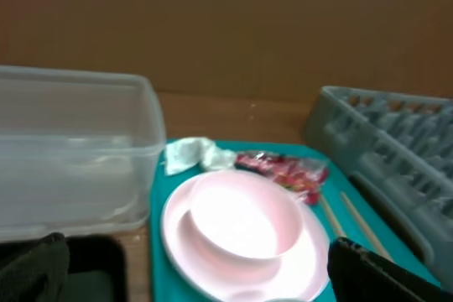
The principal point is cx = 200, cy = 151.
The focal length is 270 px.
Operator: Estimate the offset from the camera to the red foil snack wrapper in centimeters, expressed along x right, y down, z forward.
Robot: [14.2, 3.0, 38.3]
